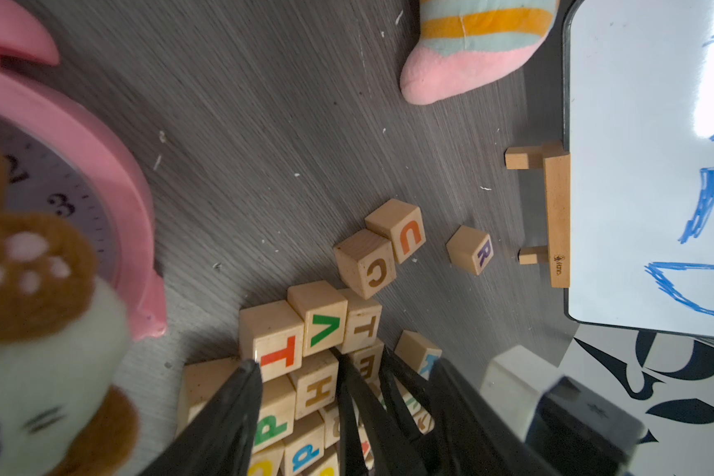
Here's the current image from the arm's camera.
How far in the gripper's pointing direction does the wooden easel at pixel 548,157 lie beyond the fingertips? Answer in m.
0.189 meters from the fingertips.

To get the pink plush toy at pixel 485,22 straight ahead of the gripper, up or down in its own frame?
In the gripper frame, pointing straight at the pink plush toy at pixel 485,22 requires the gripper to move up.

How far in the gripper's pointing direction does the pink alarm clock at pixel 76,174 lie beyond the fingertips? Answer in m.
0.025 meters from the fingertips.

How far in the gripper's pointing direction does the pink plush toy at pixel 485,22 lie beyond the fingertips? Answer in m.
0.104 meters from the fingertips.

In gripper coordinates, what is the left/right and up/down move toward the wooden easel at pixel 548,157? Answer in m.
To line the gripper up with the wooden easel at pixel 548,157 in its own frame, it should move 0.193 meters right and 0.021 meters up.

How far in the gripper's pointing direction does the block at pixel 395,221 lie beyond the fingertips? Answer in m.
0.104 meters from the fingertips.

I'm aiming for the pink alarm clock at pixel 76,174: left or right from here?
I'd say left.

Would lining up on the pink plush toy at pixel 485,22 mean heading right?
Yes.

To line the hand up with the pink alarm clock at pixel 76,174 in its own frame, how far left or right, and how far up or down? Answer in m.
It's 0.087 meters left and 0.060 meters up in the gripper's frame.

